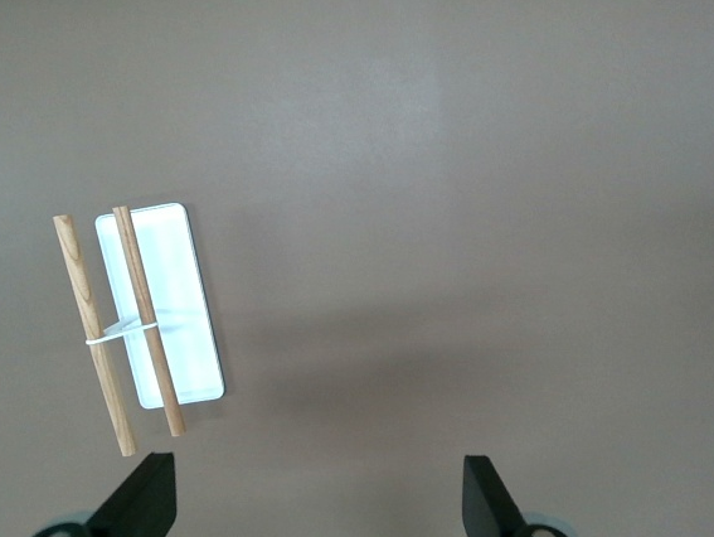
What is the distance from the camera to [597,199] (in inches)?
22.02

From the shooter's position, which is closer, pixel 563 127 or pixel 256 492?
pixel 563 127

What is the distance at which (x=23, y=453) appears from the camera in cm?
60.9

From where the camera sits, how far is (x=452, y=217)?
1.846ft

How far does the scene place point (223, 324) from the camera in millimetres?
583

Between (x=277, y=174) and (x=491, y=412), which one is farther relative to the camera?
(x=491, y=412)

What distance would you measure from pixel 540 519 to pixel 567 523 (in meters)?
0.035

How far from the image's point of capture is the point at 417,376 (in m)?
0.593

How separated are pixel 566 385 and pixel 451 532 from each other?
244 millimetres

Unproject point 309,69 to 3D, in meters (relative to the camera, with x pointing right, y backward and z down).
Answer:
(-0.053, -0.537, -0.217)

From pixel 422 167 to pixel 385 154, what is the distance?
44mm

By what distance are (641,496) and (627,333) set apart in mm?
221

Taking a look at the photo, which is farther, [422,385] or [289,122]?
[422,385]

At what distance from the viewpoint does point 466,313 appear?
581 millimetres

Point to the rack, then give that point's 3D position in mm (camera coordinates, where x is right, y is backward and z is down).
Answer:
[142,327], at (-213, -481, 58)

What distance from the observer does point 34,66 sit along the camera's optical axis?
0.536 metres

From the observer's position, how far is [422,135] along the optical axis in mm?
548

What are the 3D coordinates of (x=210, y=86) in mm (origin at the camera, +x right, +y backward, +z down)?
(-161, -540, -201)
